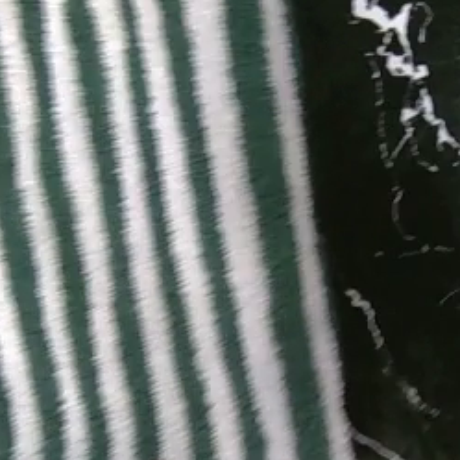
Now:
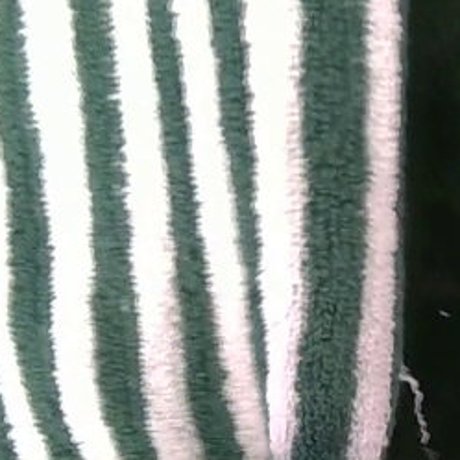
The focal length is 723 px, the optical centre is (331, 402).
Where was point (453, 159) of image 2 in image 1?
[367, 149]
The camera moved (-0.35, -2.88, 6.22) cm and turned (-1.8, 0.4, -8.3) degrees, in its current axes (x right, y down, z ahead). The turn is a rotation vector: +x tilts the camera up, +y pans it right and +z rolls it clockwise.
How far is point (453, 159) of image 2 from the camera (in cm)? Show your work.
In image 1: (367, 149)
Lens distortion: small
With the camera's turn undone = (367, 149) rotated by (1.8, -0.4, 8.3) degrees = (401, 131)
Shift in x = 401 - 453 = -52 px
Pixels from centre = 401 - 331 = 70 px
Depth = (focal length × move right - pixels from centre × move ahead) / shift = (723 × (-0.35) - 70 × 6.22) / (-52) = (-253.05 - 435.4) / (-52) = -688.45 / (-52) = 13.2 cm
